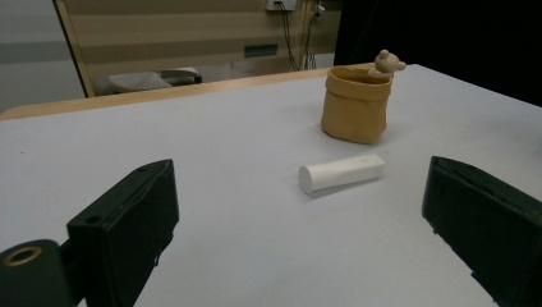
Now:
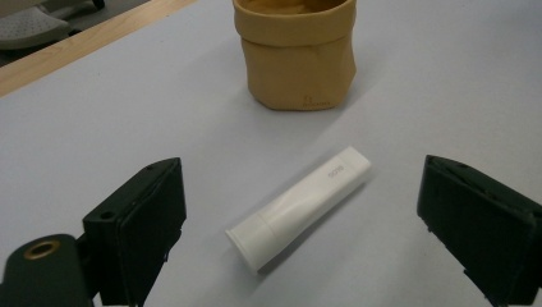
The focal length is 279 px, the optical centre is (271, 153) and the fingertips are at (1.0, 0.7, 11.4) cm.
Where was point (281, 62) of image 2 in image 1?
[345, 106]
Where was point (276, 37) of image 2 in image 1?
[346, 92]
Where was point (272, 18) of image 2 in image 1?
[346, 82]
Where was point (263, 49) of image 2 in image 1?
[337, 97]
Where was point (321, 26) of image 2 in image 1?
[371, 90]
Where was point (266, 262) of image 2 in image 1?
[318, 188]
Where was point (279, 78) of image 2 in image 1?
[341, 116]
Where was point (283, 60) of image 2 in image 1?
[346, 105]
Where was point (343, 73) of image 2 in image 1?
[378, 123]
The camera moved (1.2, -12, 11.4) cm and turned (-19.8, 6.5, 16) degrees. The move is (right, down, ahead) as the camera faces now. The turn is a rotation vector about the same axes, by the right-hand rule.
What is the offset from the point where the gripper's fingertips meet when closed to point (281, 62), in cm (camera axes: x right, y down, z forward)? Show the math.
In image 1: (345, 106)
Lens distortion: small
With the camera's turn undone = (345, 106) rotated by (19.8, -6.5, -16) degrees = (288, -18)
Shift in y = -18 - 62 = -80 px
Pixels from centre = -18 - 153 = -171 px
Depth = (focal length * move down - pixels from centre * move ahead) / shift = (279 * (-12) - (-171) * 11.4) / (-80) = (-3348 - (-1949.4)) / (-80) = -1398.6 / (-80) = 17.5 cm
Right of the camera = (x - centre x) * depth / focal length = (281 - 271) * 17.5 / 279 = 0.6 cm
Down from the camera = (y - centre y) * depth / focal length = (62 - 153) * 17.5 / 279 = -5.7 cm
From the fingertips = (right, down, depth) - fingertips = (0.6, -5.7, 17.5) - (1.0, 0.7, 11.4) = (-0.4, -6.4, 6.1) cm
Between the fingers? no
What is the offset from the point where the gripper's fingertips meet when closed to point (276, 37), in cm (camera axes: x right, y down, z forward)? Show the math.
In image 1: (346, 92)
Lens distortion: small
With the camera's turn undone = (346, 92) rotated by (19.8, -6.5, -16) degrees = (285, -36)
Shift in y = -36 - 37 = -73 px
Pixels from centre = -36 - 153 = -189 px
Depth = (focal length * move down - pixels from centre * move ahead) / shift = (279 * (-12) - (-189) * 11.4) / (-73) = (-3348 - (-2154.6)) / (-73) = -1193.4 / (-73) = 16.3 cm
Right of the camera = (x - centre x) * depth / focal length = (276 - 271) * 16.3 / 279 = 0.3 cm
Down from the camera = (y - centre y) * depth / focal length = (37 - 153) * 16.3 / 279 = -6.8 cm
From the fingertips = (right, down, depth) - fingertips = (0.3, -6.8, 16.3) - (1.0, 0.7, 11.4) = (-0.7, -7.5, 4.9) cm
Between the fingers? no
